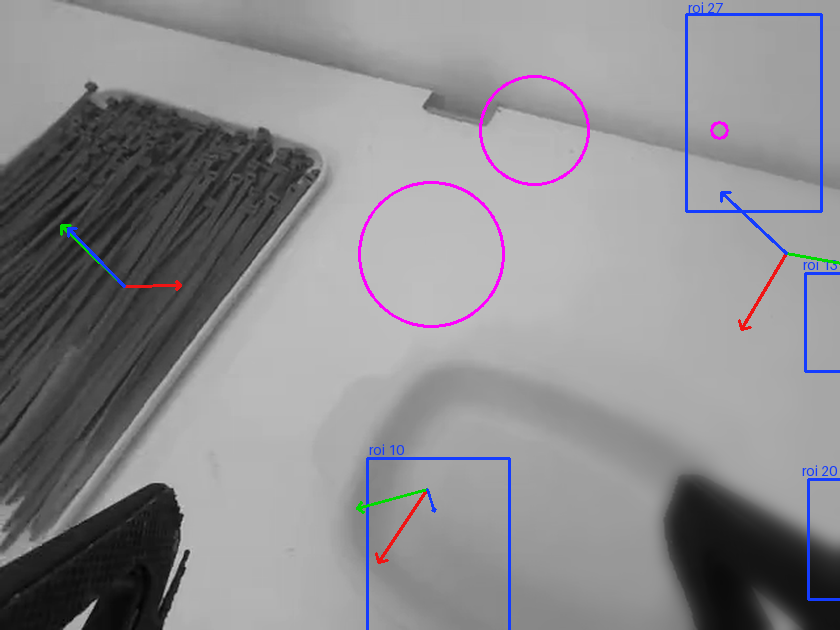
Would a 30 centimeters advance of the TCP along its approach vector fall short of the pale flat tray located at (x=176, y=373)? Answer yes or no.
No.
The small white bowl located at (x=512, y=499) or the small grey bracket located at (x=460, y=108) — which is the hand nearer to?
The small white bowl.
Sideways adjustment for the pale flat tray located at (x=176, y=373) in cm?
Left 16.1 centimeters.
